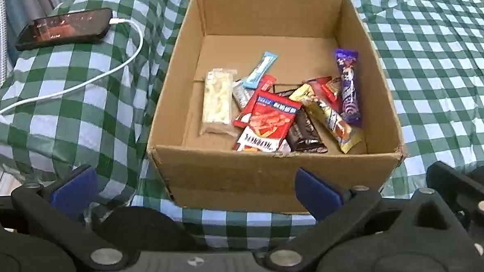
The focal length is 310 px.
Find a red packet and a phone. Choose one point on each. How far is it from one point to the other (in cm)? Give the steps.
Red packet: at (273, 113), depth ≈ 41.9 cm
Phone: at (82, 26), depth ≈ 43.9 cm
Gap in the image plane ≈ 31.3 cm
Depth gap = 43.9 - 41.9 = 2.0 cm
Distance = √(gap in the image plane² + depth gap²) = √(31.3² + 2.0²) = 31.4 cm
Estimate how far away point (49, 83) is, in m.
0.371
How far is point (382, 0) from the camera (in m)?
0.643
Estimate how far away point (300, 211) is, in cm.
36.5
